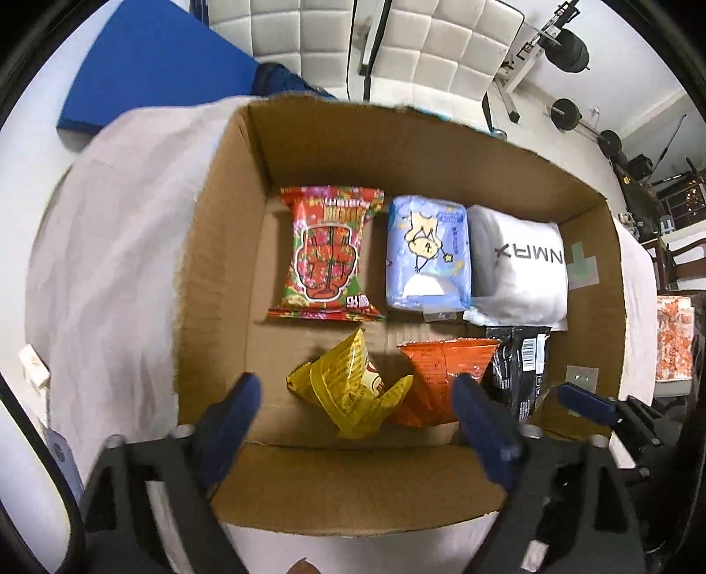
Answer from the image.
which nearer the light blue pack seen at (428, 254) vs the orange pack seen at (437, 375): orange pack
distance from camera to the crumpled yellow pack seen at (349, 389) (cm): 16.8
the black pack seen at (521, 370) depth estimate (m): 0.209
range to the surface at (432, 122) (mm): 143
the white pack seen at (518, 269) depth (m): 0.188
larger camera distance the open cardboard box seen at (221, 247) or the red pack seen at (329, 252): red pack
